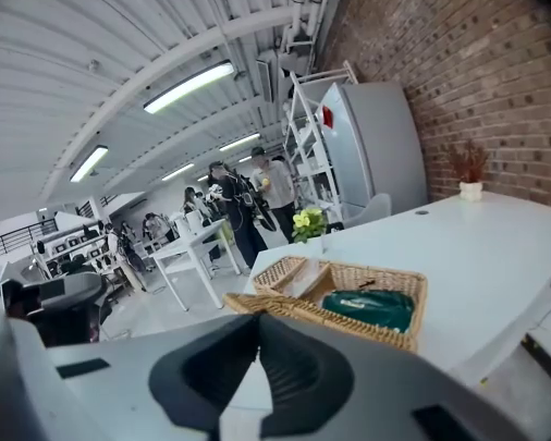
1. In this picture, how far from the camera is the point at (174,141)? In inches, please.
124.6 in.
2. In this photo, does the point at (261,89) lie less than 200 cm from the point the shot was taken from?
No
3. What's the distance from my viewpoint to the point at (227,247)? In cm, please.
Maybe 213.6 cm.
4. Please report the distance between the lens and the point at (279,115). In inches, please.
Roughly 172.0 in.
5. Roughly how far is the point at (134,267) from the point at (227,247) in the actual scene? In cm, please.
That's roughly 220.1 cm.
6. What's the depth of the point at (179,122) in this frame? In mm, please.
Looks like 2763 mm.
